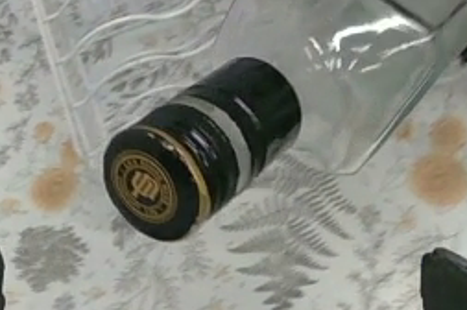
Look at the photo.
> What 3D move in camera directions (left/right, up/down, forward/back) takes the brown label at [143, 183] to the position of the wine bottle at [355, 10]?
5.6 centimetres right, 4.8 centimetres up and 4.0 centimetres forward
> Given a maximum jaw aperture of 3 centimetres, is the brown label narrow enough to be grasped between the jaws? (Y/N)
Y
